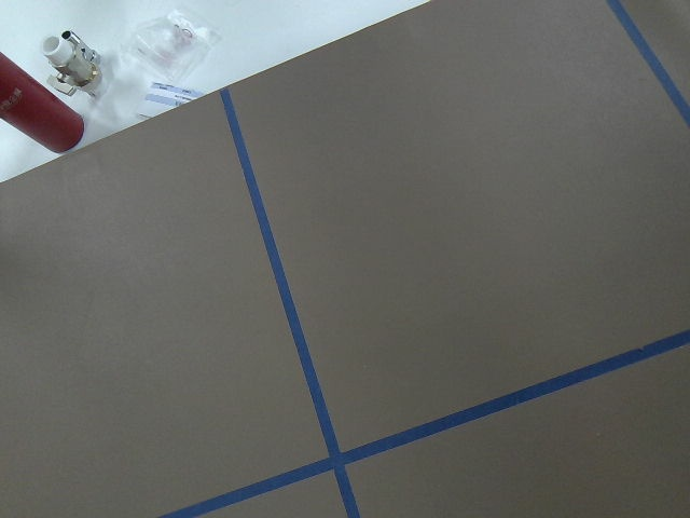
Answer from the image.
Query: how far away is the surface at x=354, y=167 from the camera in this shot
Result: Roughly 49.7 cm
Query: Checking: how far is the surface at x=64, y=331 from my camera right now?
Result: Roughly 50.7 cm
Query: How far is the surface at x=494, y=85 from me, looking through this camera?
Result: Roughly 49.2 cm
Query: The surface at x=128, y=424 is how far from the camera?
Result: Roughly 47.1 cm
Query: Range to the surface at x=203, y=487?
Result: Roughly 44.4 cm
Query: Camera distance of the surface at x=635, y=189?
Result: Roughly 44.3 cm
